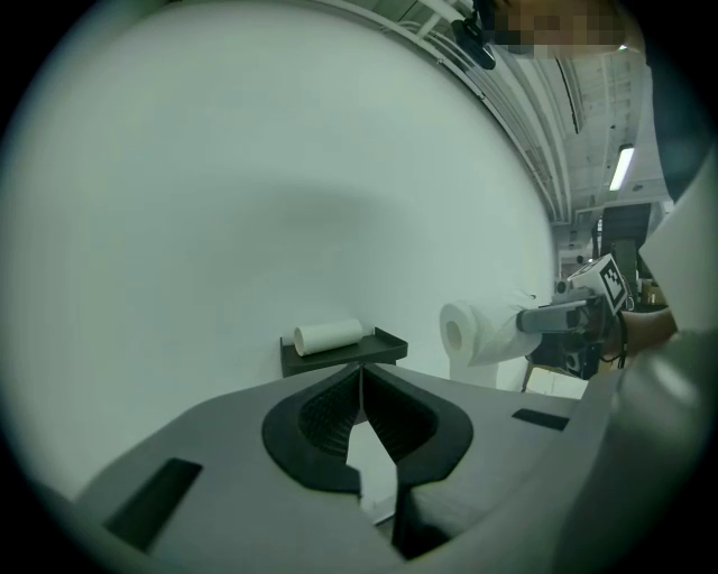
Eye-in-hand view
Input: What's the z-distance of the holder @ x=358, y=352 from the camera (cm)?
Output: 22.9 cm
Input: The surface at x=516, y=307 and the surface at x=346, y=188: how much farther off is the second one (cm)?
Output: 14.3 cm
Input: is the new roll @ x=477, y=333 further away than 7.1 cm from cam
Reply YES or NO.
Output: YES
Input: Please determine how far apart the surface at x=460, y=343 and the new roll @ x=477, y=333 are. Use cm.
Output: 2.9 cm
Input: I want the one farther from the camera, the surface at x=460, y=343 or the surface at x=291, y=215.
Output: the surface at x=291, y=215
